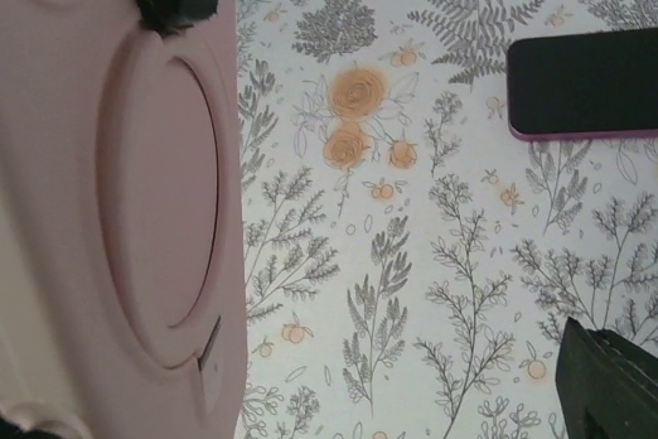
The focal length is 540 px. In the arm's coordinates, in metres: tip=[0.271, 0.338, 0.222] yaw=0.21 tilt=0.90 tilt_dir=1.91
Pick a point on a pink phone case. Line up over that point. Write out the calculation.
Pink phone case: pixel (53, 117)
Going straight down, the gripper lands at: (444, 409)
Gap right in the picture ≈ -0.025 m
Gap up in the picture ≈ 0.019 m
Picture right, in the arm's axes = (cos(yaw), sin(yaw)) = (cos(0.21), sin(0.21)) = (0.978, 0.208)
Picture up, in the arm's axes = (-sin(yaw), cos(yaw)) = (-0.208, 0.978)
Move = gap right · picture right + gap up · picture up = -0.025 · (0.978, 0.208) + 0.019 · (-0.208, 0.978) = (-0.028, 0.013) m
New position = tip + move = (0.271, 0.338) + (-0.028, 0.013) = (0.243, 0.351) m
Distance to move = √((-0.028)² + 0.013²) = 0.031 m
Lined up before the move (within 0.02 m)? 0.031 ≥ 0.02, so no
